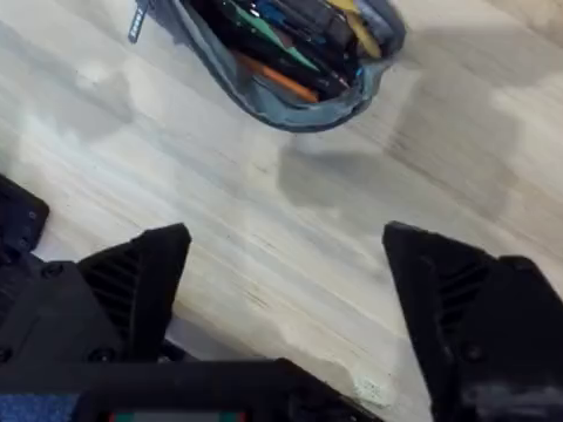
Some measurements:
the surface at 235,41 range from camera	34.4 cm
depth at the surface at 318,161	38.7 cm
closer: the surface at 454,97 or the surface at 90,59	the surface at 454,97
